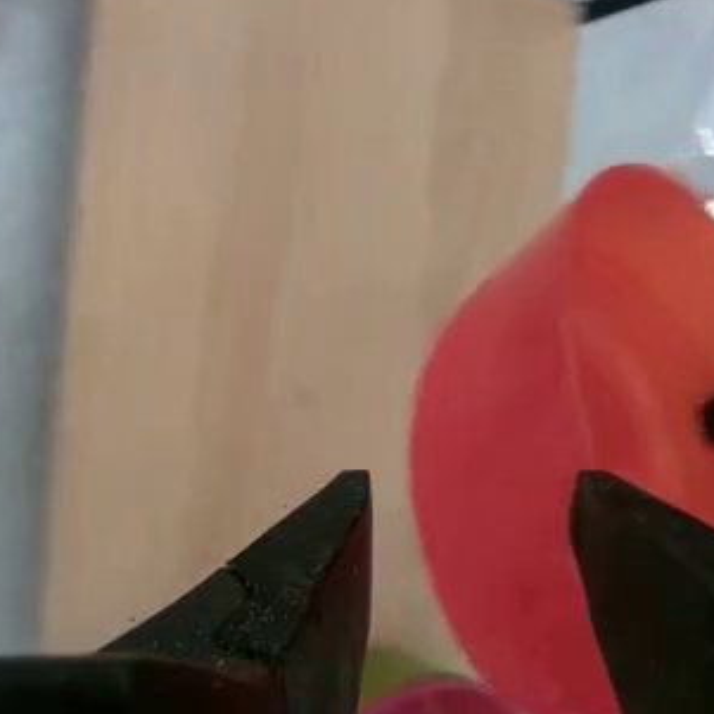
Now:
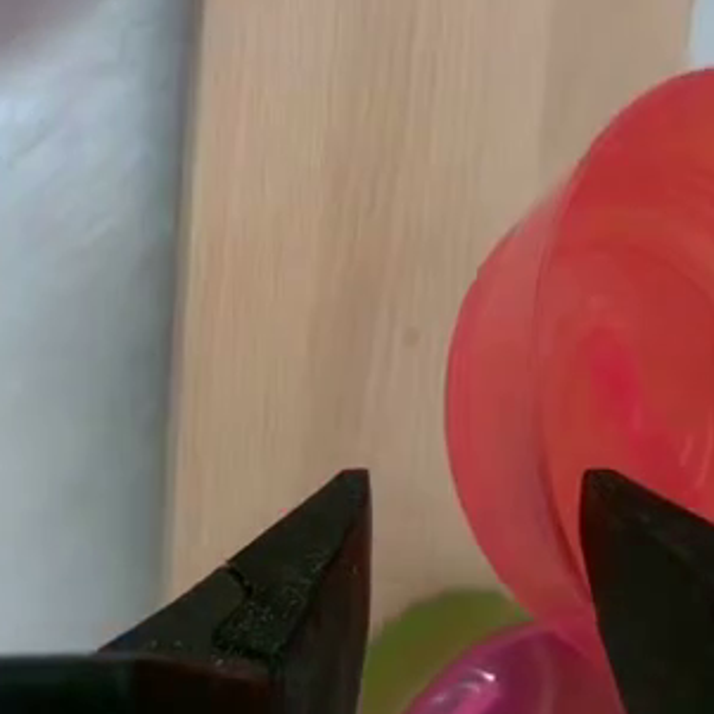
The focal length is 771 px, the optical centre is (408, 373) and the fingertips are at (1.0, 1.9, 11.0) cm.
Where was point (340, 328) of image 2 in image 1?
[229, 386]
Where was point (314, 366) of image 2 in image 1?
[201, 422]
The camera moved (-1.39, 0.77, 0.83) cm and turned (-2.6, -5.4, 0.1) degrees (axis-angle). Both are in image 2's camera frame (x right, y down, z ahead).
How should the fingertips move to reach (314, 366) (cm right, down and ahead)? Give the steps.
Same point in image 1: (201, 422)
Lens distortion: small
Without the rotation = (201, 422) rotated by (2.6, 5.4, -0.1) degrees = (278, 387)
Parallax in x = 278 − 314 = -36 px
Pixels from centre = 278 − 408 = -130 px
Depth = (focal length × move right − pixels from centre × move ahead) / parallax = (771 × (-1.39) − (-130) × 0.83) / (-36) = (-1071.69 − (-107.9)) / (-36) = -963.79 / (-36) = 26.8 cm
Right of the camera = (x − centre x) × depth / focal length = (314 − 408) × 26.8 / 771 = -3.3 cm
Down from the camera = (y − centre y) × depth / focal length = (366 − 373) × 26.8 / 771 = -0.2 cm
From the fingertips = (right, down, depth) − fingertips = (-3.3, -0.2, 26.8) − (1.0, 1.9, 11.0) = (-4.3, -2.1, 15.8) cm
Between the fingers? no
